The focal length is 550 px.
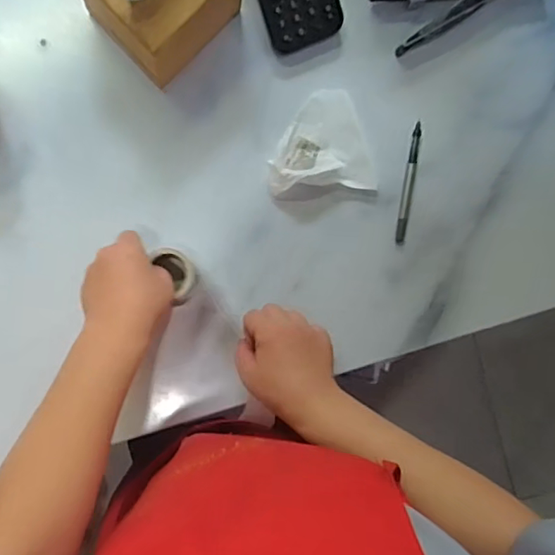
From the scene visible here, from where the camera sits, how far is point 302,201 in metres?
0.606

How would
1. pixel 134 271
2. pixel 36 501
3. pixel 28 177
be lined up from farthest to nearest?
pixel 28 177 > pixel 134 271 > pixel 36 501

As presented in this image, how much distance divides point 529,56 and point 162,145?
1.243ft

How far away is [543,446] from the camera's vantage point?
56.49 inches

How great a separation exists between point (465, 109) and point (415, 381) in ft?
3.263

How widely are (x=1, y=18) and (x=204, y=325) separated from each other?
412 millimetres

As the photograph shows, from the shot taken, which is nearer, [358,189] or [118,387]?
[118,387]

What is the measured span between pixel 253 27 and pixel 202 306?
0.297 meters

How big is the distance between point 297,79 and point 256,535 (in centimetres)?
46.9

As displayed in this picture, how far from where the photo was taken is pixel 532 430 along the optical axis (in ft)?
4.694

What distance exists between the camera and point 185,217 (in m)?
0.609

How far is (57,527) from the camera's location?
0.344 m

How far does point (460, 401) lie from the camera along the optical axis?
1.472m

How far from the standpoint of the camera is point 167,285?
52.5cm

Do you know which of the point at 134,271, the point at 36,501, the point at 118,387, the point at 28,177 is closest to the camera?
the point at 36,501

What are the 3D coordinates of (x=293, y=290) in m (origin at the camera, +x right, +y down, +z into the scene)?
(0.012, 0.019, 0.603)

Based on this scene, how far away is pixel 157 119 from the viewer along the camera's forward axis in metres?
0.598

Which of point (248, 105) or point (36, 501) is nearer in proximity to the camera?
point (36, 501)

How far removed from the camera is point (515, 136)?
637 mm

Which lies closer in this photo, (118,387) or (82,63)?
(118,387)

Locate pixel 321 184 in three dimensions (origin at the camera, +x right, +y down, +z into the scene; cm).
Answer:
(3.9, -9.1, 60.6)

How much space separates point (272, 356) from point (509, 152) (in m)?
0.336

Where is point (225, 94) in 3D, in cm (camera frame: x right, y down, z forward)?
(-6.1, -18.9, 61.0)
